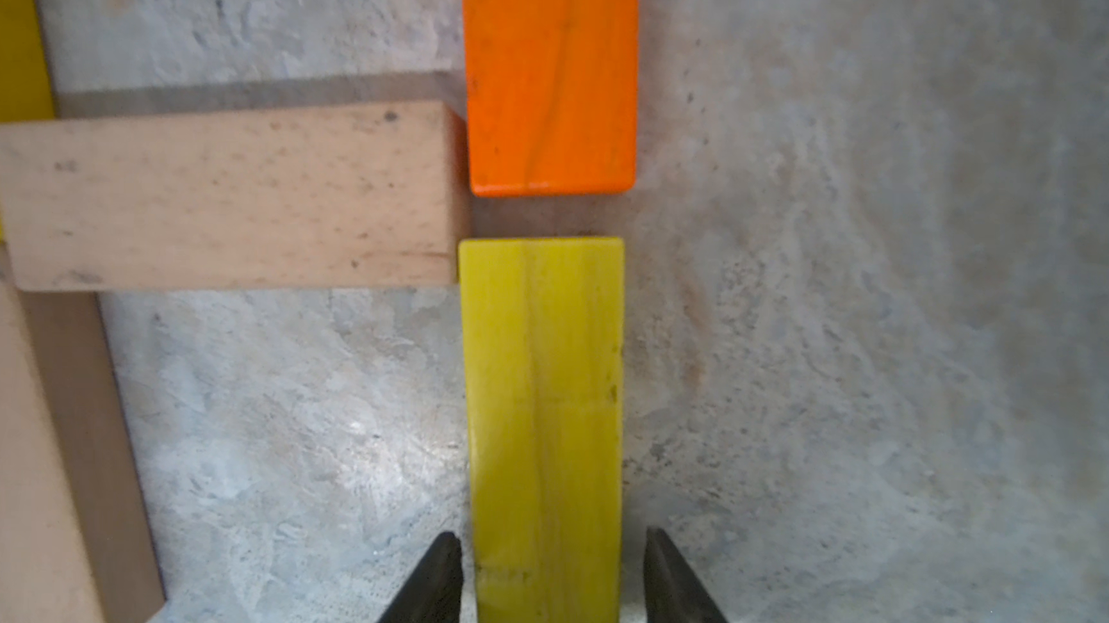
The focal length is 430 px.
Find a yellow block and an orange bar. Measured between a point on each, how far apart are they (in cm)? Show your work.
Yellow block: pixel (546, 428), depth ≈ 8.0 cm
Orange bar: pixel (549, 42), depth ≈ 7.1 cm
Difference across the image ≈ 6.2 cm
Depth difference = 8.0 − 7.1 = 0.9 cm
Straight-line distance = √(difference across the image² + depth difference²) = √(6.2² + 0.9²) = 6.3 cm
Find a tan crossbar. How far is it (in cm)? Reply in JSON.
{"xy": [229, 196], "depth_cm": 8.0}
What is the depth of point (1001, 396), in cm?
9.0
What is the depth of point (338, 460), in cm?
10.4
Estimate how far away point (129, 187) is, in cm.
8.1
